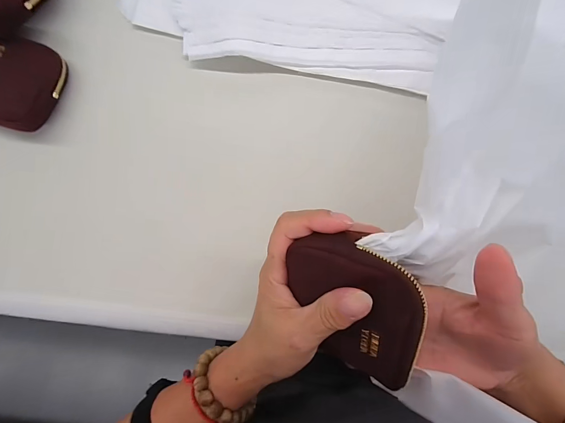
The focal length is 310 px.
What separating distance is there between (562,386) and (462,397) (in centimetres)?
7.9

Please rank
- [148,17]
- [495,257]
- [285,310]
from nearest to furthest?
[495,257]
[285,310]
[148,17]

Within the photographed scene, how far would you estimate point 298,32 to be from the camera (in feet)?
0.940

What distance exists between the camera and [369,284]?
166 mm

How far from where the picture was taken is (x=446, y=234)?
6.17 inches

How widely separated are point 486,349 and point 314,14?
302mm

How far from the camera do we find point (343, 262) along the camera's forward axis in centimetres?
17.1

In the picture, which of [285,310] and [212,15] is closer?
[285,310]

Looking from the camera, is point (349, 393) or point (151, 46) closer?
point (349, 393)

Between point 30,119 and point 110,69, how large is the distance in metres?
0.088

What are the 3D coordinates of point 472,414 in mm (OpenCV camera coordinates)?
(121, 129, 195)

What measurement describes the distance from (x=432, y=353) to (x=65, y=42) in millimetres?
410

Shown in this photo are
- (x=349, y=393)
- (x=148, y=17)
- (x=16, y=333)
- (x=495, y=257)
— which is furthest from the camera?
(x=16, y=333)

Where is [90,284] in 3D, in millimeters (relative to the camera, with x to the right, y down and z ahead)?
(-295, 112, 471)

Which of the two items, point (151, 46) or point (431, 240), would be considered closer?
point (431, 240)

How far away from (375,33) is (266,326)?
0.269 m

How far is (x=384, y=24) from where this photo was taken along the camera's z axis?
282 mm

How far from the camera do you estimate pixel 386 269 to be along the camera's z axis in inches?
6.30

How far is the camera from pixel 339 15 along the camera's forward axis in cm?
28.8

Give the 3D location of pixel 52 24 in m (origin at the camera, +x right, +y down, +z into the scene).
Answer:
(-0.217, -0.176, 0.289)

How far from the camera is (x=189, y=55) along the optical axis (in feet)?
0.950

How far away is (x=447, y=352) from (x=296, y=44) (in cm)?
27.9

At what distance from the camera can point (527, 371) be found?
209 millimetres
